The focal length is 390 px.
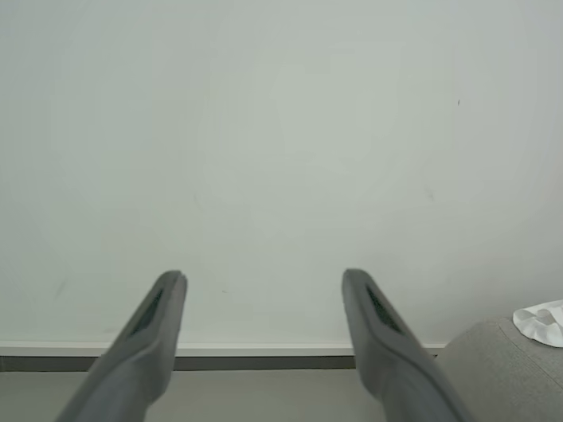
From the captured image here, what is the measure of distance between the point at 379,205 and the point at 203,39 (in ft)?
1.332

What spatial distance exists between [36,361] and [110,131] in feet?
1.481

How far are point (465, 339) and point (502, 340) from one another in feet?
0.195

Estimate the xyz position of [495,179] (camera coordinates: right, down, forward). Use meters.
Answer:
(0.408, -0.059, 0.774)

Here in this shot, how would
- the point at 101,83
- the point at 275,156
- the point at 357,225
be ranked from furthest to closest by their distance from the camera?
the point at 357,225 → the point at 275,156 → the point at 101,83

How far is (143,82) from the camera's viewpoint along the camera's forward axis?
541 millimetres

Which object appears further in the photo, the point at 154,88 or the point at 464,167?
the point at 464,167

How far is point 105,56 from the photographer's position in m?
0.516

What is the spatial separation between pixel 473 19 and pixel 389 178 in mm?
268

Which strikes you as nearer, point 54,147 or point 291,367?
point 54,147

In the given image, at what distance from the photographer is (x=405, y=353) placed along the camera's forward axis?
0.077 meters

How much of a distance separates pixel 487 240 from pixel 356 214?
1.056 ft

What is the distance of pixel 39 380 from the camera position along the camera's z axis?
2.128ft

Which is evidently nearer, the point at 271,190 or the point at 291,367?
the point at 271,190

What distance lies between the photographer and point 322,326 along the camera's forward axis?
0.815 meters

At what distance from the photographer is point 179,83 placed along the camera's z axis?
0.554 metres

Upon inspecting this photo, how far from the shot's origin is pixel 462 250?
829 millimetres

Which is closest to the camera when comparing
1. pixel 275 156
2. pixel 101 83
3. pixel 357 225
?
pixel 101 83

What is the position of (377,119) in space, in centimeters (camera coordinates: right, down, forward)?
(15.5, -14.8, 65.8)

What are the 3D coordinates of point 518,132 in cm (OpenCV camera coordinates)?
(42.6, -14.0, 74.0)

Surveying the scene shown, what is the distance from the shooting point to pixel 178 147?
1.930 feet

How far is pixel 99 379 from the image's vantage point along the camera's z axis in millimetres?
70

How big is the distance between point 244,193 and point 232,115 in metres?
0.127
